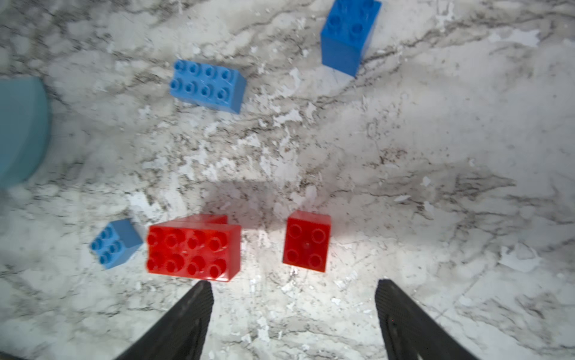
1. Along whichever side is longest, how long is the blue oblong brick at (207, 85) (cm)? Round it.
7
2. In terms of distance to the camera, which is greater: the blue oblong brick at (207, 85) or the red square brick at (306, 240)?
blue oblong brick
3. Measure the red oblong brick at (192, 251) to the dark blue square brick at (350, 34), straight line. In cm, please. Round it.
17
